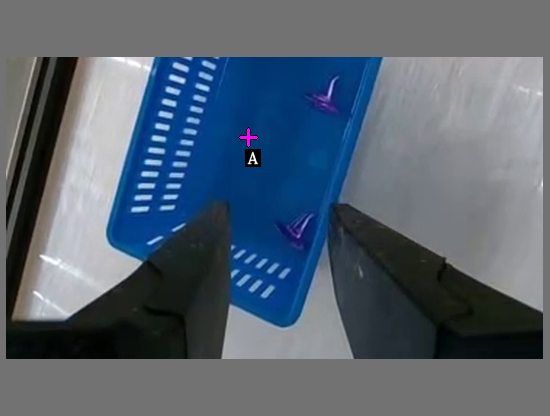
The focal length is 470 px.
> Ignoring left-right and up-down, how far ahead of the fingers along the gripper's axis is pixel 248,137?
17.5 centimeters
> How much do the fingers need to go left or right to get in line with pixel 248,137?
0.4 centimeters to the left
